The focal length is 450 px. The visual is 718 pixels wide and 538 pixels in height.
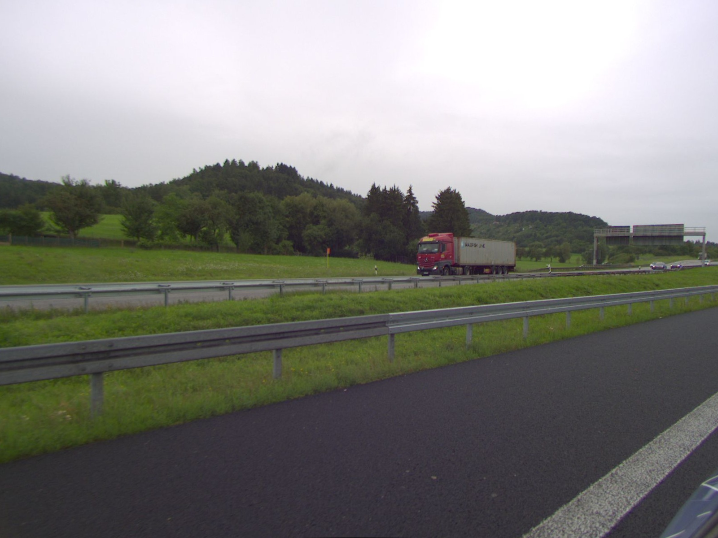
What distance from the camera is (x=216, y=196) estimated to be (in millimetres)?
68321

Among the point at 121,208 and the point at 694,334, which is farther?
the point at 121,208

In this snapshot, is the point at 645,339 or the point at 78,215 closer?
the point at 645,339

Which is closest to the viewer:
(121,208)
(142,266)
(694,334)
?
(694,334)

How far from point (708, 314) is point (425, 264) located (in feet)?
86.8

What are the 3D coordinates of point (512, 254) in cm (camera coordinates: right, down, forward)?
(1691, -156, 4904)

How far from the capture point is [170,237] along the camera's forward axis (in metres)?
59.0

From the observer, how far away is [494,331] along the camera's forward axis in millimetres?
9920

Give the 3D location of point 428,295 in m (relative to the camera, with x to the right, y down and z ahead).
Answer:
(2.01, 0.74, 12.90)

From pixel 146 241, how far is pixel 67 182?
9.64 m

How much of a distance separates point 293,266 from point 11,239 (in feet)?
82.9

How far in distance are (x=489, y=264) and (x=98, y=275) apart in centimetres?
3474

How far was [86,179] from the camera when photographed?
4851 cm

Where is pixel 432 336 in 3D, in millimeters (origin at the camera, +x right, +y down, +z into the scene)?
(1501, 1313, 9085)

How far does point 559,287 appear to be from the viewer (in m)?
17.9

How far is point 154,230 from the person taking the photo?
2330 inches

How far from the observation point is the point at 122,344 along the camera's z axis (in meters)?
7.05

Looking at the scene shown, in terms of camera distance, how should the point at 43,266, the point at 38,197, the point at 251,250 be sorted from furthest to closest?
the point at 251,250, the point at 38,197, the point at 43,266

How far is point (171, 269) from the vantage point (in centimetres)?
3298

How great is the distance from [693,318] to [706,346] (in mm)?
5317

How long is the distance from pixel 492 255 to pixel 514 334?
38399 millimetres

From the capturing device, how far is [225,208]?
6646 centimetres

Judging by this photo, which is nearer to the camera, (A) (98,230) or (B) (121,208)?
(B) (121,208)
